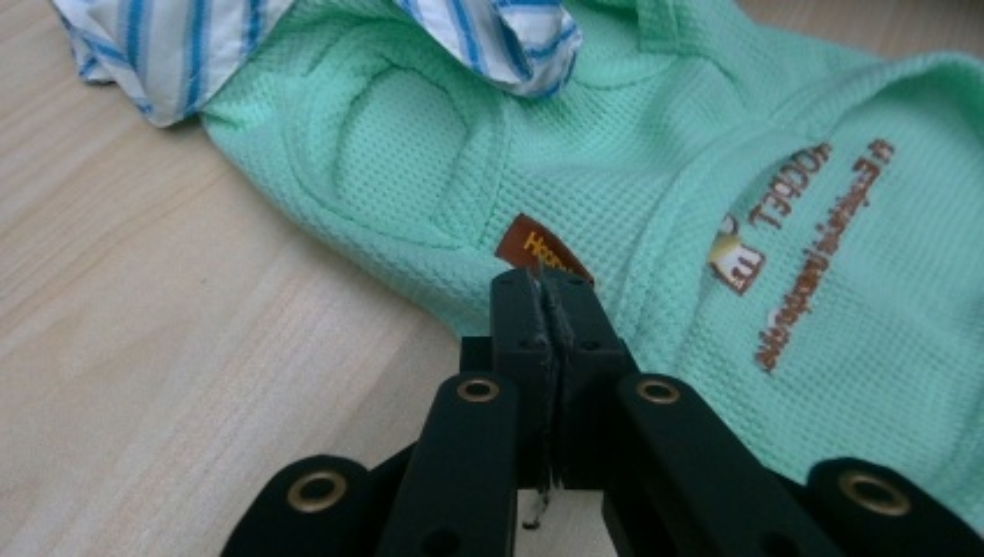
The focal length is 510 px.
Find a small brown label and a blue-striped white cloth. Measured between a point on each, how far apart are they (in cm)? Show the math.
Small brown label: pixel (530, 247), depth ≈ 11.3 cm
Blue-striped white cloth: pixel (165, 47), depth ≈ 13.2 cm
Gap across the image ≈ 10.9 cm
Depth gap = 13.2 − 11.3 = 1.9 cm
Straight-line distance = √(gap across the image² + depth gap²) = √(10.9² + 1.9²) = 11.1 cm
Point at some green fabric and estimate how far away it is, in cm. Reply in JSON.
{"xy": [400, 156], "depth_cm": 14.4}
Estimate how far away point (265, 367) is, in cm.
12.0
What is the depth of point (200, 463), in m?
0.111
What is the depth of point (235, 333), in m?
0.122
